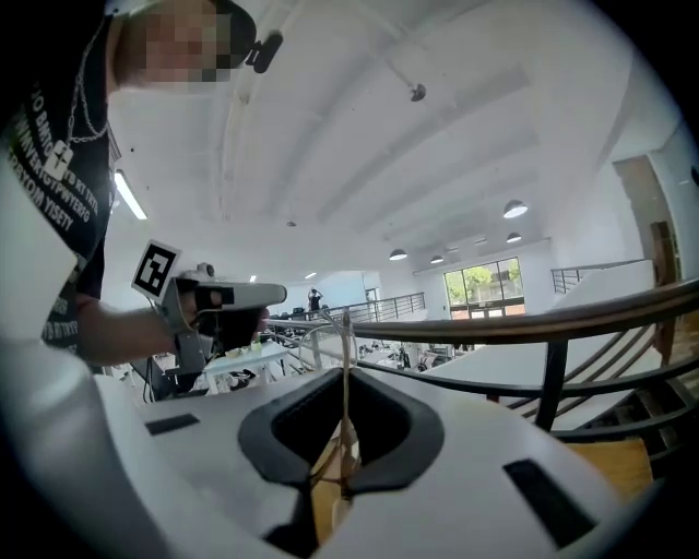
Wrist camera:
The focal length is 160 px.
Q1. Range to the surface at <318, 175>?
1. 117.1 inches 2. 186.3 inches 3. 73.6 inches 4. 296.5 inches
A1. 1

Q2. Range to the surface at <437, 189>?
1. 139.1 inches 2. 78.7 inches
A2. 1

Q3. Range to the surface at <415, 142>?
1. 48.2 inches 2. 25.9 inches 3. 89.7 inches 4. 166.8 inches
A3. 3

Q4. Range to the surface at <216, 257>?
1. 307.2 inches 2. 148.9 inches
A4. 2

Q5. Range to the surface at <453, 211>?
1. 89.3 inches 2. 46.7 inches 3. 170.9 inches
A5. 3

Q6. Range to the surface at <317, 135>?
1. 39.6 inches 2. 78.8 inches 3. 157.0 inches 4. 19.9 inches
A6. 2

